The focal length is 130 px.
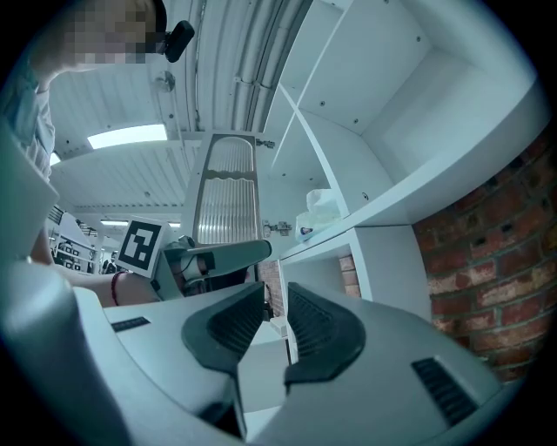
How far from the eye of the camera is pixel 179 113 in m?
1.105

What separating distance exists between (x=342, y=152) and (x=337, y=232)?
0.534ft

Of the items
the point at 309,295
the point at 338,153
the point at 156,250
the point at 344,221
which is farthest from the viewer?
the point at 338,153

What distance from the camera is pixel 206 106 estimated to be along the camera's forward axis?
1.134m

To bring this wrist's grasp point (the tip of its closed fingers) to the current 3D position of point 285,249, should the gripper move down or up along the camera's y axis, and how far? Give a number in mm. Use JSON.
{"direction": "down", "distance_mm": 41}

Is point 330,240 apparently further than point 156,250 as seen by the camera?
Yes

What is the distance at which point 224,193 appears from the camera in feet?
1.436

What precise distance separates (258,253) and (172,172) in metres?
2.608

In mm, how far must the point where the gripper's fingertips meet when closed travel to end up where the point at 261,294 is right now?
13

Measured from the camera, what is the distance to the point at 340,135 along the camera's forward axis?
27.4 cm

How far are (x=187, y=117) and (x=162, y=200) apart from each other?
2.187 meters

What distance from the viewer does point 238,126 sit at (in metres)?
1.102

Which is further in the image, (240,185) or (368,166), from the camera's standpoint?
(240,185)

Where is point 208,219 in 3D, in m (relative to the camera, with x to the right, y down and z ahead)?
(-0.213, 0.001, 0.384)

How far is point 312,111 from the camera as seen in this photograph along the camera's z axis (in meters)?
0.279

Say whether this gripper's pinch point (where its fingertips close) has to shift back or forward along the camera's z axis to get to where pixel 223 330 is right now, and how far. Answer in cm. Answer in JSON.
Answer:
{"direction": "back", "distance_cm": 4.9}

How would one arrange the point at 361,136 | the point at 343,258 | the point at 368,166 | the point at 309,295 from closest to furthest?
the point at 309,295, the point at 368,166, the point at 361,136, the point at 343,258

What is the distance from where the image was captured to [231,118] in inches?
52.25

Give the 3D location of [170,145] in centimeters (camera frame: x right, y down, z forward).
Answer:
(-132.0, -91.1, 123.9)

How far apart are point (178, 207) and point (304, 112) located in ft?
11.457

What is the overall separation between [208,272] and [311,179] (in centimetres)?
52.9

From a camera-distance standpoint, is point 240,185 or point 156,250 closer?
point 156,250

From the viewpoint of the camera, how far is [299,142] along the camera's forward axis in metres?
0.374

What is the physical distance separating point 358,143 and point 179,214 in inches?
139.73

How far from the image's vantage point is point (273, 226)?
0.427m

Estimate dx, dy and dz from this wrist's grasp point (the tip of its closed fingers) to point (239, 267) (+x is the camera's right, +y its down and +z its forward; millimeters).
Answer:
(-38, 5, 44)

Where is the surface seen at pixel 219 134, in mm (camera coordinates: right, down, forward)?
(-285, -424, 562)
